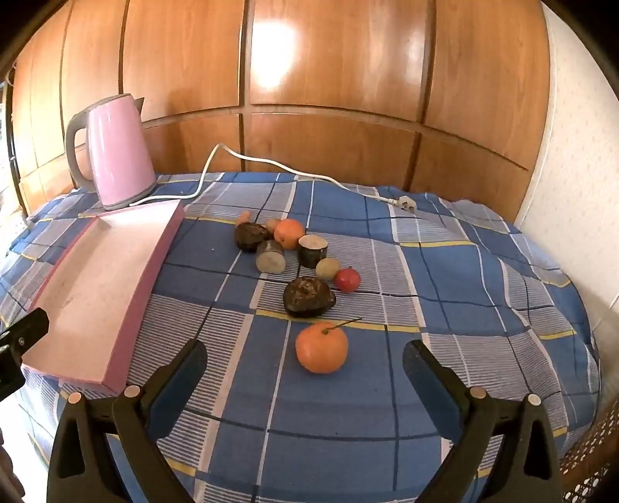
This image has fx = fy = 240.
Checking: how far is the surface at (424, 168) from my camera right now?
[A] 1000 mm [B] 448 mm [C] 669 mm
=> B
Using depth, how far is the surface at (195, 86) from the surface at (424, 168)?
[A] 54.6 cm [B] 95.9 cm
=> A
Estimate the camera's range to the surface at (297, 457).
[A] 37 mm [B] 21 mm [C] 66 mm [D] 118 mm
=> D
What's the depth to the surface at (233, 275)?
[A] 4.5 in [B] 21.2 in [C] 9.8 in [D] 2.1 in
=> C
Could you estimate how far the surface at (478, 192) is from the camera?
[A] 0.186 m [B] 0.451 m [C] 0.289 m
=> B
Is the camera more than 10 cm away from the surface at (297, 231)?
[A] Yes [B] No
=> A
